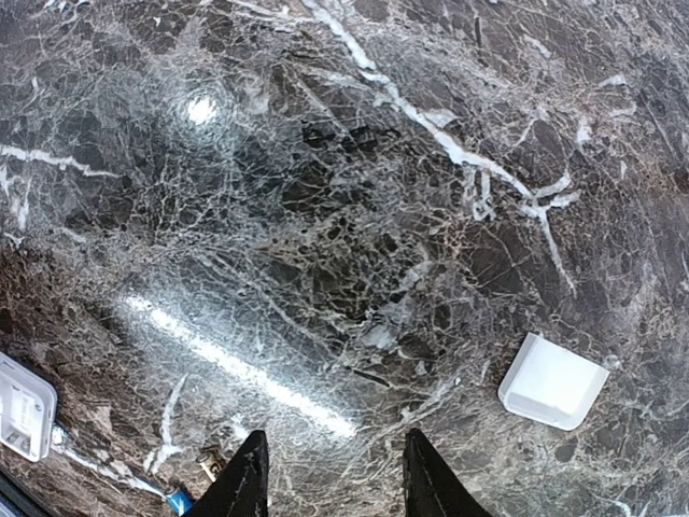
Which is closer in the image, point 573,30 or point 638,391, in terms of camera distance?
point 573,30

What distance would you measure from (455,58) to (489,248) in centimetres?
8.5

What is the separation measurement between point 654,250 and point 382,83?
0.17 m

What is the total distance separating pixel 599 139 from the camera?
0.14 m

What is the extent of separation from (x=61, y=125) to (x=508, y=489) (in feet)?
1.00

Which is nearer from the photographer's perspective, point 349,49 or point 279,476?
point 349,49

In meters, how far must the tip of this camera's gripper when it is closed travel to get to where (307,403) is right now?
0.07

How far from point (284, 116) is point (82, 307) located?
0.437 feet

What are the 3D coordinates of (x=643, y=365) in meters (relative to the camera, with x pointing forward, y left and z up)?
(0.155, -0.178, -0.061)

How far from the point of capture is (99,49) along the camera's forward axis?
139mm

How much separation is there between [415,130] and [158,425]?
0.18 metres

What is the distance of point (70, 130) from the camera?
14.3cm

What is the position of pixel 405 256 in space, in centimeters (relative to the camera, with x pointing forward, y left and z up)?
(14.9, -2.9, 0.1)

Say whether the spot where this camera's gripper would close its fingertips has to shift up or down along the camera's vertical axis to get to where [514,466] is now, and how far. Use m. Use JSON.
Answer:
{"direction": "down", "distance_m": 0.059}

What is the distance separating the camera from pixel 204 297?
15.1 centimetres

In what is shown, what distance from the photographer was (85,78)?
0.14 meters

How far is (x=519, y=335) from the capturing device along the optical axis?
0.15 meters

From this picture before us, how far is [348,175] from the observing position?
0.15m

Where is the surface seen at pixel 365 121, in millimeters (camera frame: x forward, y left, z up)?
(143, -13, 56)

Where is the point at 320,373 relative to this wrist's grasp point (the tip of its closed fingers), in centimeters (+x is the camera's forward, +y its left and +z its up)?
(6.1, 0.7, 0.3)

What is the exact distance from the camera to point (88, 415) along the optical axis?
159mm

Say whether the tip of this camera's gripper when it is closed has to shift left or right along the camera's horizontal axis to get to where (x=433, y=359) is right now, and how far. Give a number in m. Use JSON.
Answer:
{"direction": "right", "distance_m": 0.043}

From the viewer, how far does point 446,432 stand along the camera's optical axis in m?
0.16

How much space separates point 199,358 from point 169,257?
46 mm
